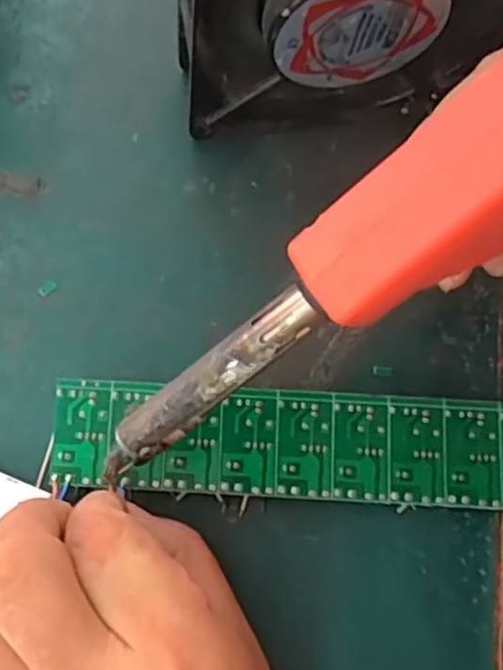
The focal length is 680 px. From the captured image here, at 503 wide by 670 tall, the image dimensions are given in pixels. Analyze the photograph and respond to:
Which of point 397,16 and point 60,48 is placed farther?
point 60,48

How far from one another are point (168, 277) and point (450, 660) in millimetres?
179

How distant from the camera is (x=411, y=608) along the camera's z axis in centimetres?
25.8

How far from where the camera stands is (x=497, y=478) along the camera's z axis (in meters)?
0.259

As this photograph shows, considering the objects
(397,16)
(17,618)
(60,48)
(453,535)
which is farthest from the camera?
(60,48)

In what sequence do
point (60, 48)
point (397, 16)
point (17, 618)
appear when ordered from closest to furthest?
point (17, 618), point (397, 16), point (60, 48)

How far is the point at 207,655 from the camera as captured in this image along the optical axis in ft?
0.593

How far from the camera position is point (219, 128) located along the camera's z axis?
0.293m

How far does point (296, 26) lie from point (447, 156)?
0.348 feet

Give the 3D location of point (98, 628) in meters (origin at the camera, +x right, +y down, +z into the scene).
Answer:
(-0.041, 0.078, 0.177)

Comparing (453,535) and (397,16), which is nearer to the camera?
(397,16)

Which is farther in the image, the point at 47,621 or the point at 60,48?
the point at 60,48

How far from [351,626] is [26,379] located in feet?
0.502

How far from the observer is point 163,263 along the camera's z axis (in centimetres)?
28.1

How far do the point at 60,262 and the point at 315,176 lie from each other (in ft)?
0.387

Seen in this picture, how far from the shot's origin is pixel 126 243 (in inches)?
11.06

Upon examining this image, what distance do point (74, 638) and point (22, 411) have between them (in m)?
0.106

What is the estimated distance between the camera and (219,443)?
248mm

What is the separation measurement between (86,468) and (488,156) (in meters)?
0.167

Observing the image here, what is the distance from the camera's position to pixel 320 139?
1.001 feet

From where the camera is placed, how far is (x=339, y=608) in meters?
0.254

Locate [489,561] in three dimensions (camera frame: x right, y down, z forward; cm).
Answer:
(8.6, 8.4, 26.5)

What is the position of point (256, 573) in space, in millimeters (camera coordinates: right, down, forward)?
(0, 88, 253)
